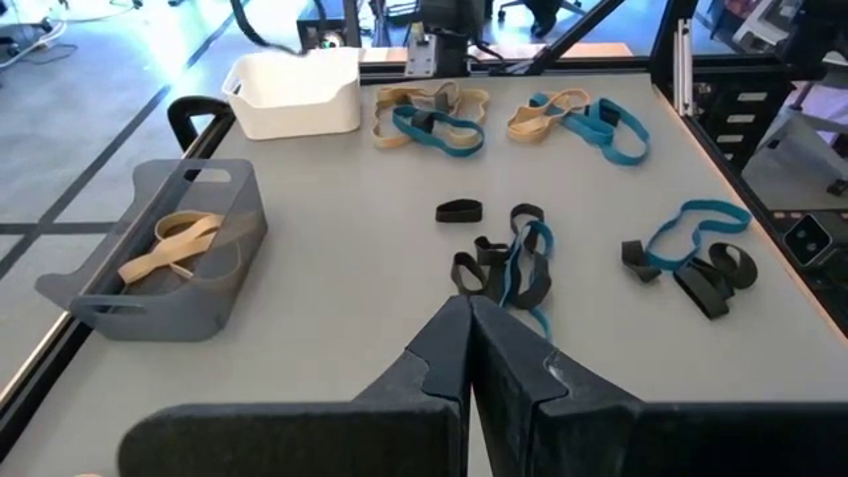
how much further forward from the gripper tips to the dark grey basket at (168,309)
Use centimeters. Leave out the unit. 22.7
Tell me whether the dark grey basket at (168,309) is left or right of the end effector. left
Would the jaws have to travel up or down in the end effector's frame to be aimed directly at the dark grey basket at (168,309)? down
